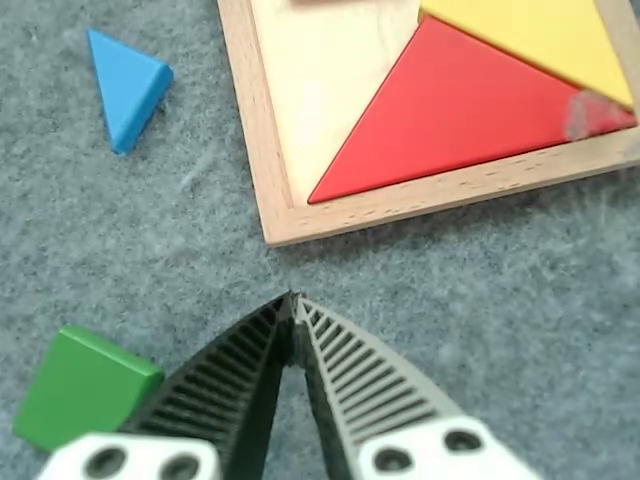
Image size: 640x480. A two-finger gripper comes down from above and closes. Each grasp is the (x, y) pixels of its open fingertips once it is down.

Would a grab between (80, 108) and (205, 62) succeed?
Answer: Yes

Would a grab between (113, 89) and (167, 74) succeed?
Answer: No

